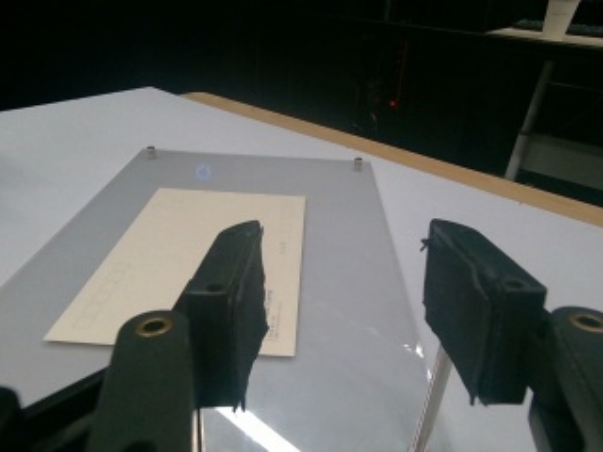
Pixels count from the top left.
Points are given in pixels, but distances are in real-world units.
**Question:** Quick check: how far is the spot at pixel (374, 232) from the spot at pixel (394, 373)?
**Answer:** 5.4 inches

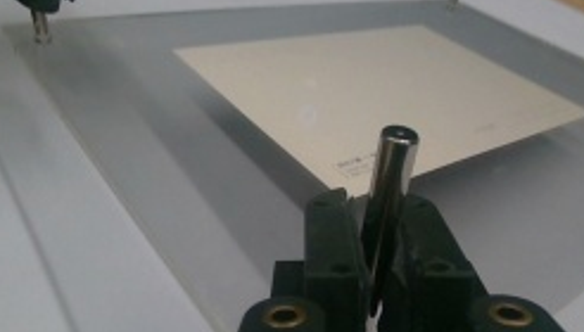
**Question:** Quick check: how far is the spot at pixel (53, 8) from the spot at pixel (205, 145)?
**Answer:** 3.5 inches

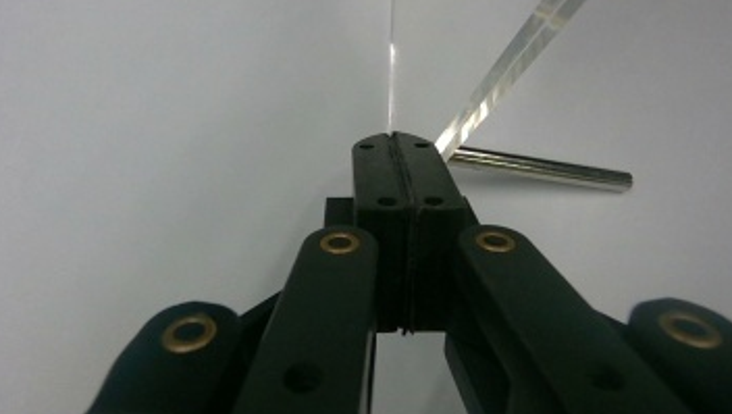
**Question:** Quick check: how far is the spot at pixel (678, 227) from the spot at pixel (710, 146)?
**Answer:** 1.3 inches

